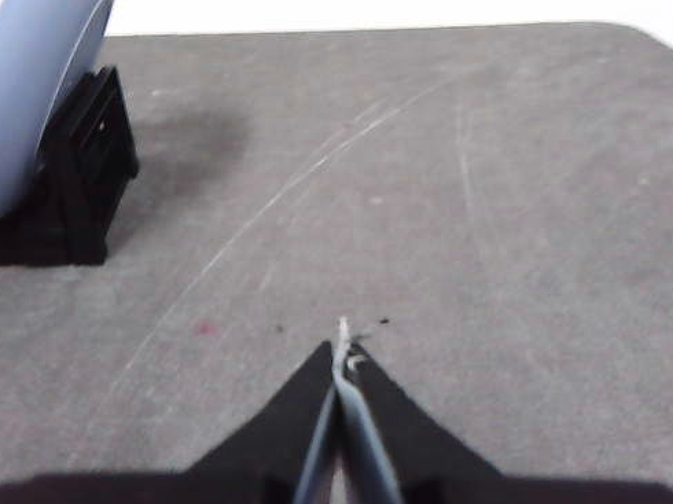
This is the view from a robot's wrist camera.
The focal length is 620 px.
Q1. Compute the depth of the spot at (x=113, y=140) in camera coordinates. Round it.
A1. 39 cm.

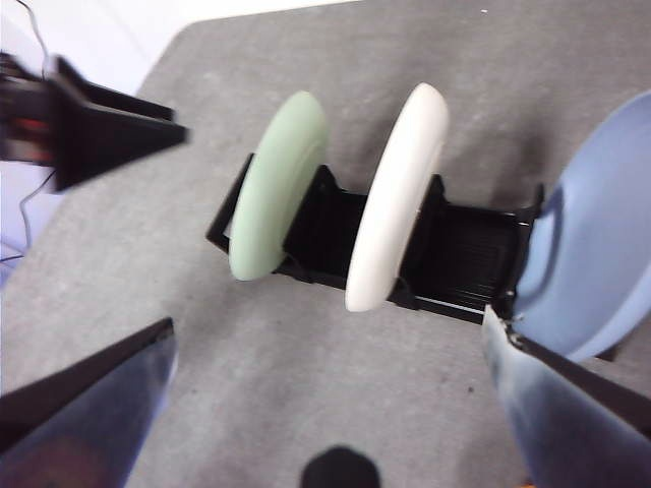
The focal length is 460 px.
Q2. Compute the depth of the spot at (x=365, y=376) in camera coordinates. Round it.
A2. 44 cm.

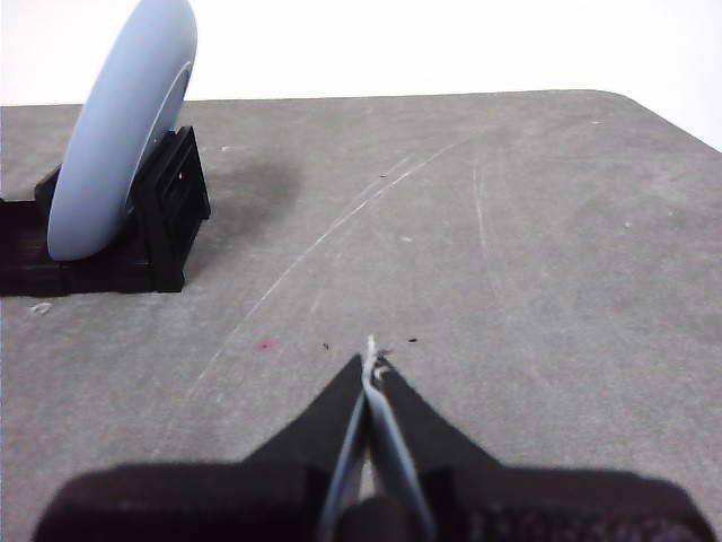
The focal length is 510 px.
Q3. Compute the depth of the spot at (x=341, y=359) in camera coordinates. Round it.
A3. 30 cm.

